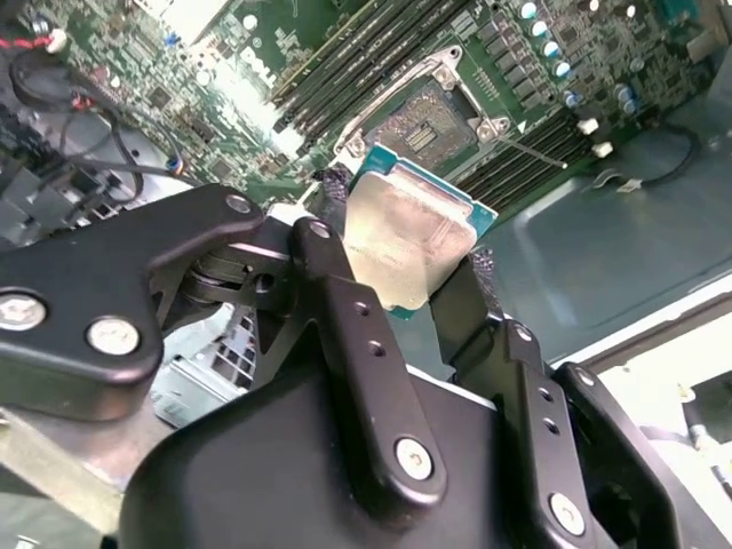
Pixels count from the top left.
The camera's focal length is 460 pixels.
does the point at x=484, y=116 exceed 500mm in distance from the camera
Return a boolean. Answer: false
How far from the camera would you say the point at x=152, y=279 is? Answer: ~76mm
Say the depth of the point at x=494, y=28. Answer: ~261mm
I'm checking: the point at x=716, y=153 further than 500mm from the camera? Return a boolean. Answer: false
distance from camera to the point at x=442, y=92? Answer: ~284mm
Does the point at x=565, y=327 lie farther from the camera than the point at x=317, y=335? Return a boolean. Answer: true
